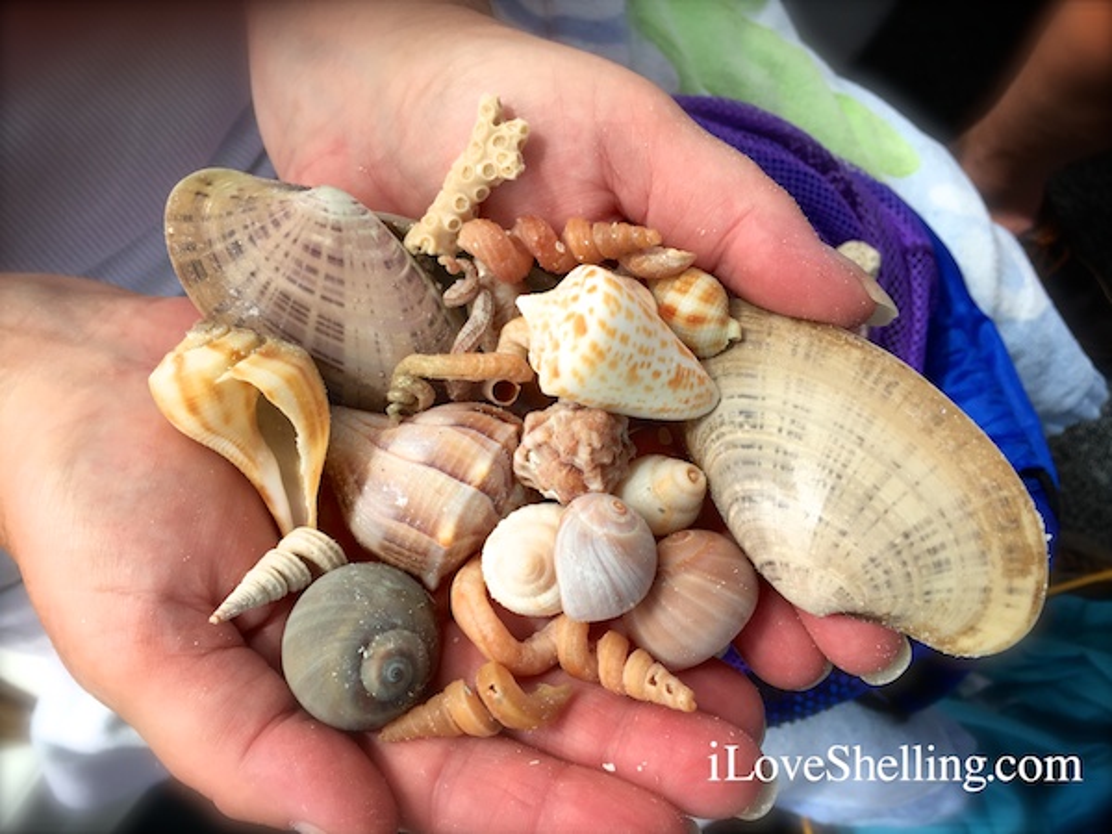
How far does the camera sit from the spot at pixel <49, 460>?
Around 271mm
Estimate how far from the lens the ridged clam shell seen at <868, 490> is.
Around 259mm
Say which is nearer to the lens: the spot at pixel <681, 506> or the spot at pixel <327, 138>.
The spot at pixel <681, 506>
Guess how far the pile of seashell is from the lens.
Around 262mm
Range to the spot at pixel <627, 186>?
Around 291mm
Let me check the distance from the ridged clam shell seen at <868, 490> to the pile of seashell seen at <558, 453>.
Around 53mm
